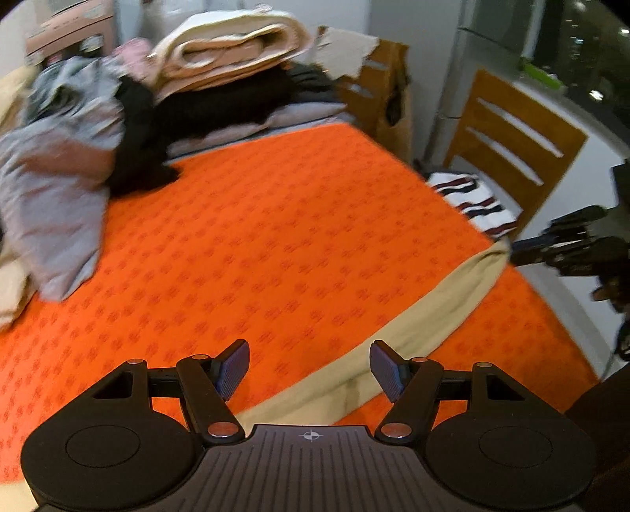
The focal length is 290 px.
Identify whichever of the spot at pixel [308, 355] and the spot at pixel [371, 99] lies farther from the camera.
As for the spot at pixel [308, 355] and the spot at pixel [371, 99], the farther away is the spot at pixel [371, 99].
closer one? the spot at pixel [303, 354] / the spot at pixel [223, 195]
Comparing the spot at pixel [303, 354] and the spot at pixel [223, 195], the smaller distance from the camera belongs to the spot at pixel [303, 354].
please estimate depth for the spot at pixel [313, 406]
The camera sees the spot at pixel [313, 406] at a depth of 190 mm.
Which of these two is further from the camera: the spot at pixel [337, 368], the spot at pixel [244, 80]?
Comparing the spot at pixel [337, 368] with the spot at pixel [244, 80], the object at greater depth is the spot at pixel [244, 80].
